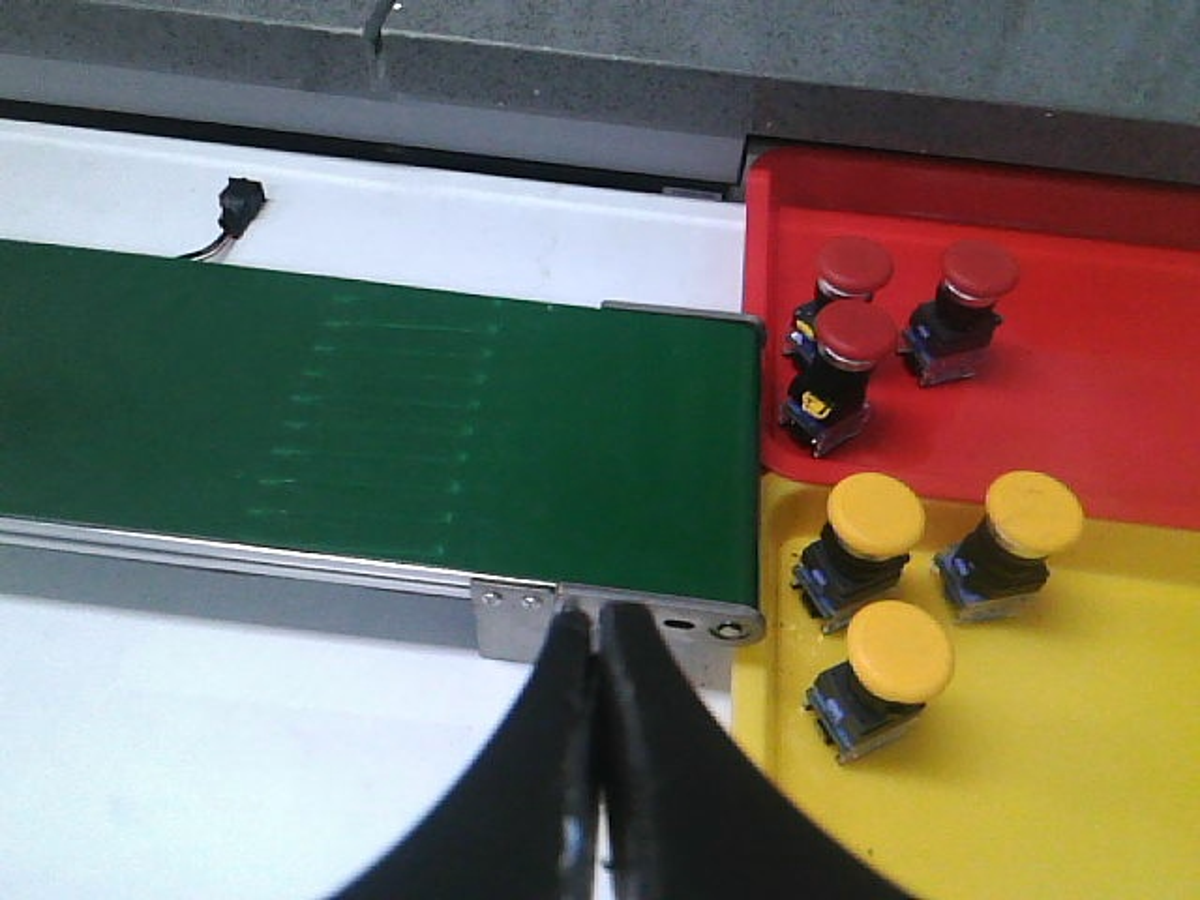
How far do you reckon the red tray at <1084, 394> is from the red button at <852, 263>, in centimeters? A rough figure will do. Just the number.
16

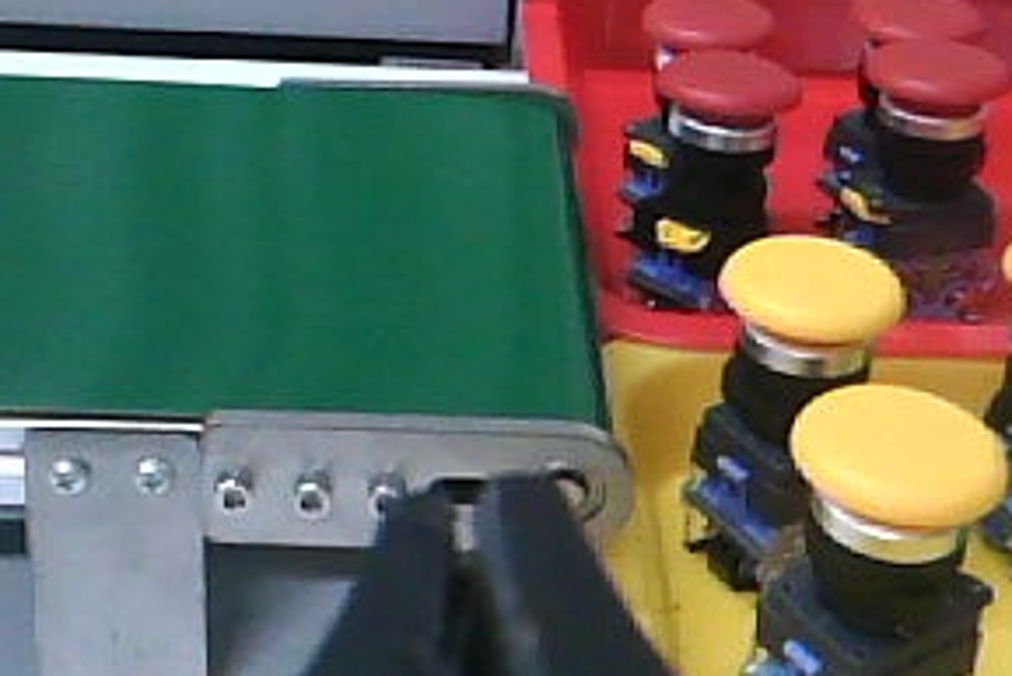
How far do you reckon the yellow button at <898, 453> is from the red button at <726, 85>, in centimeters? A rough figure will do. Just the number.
16

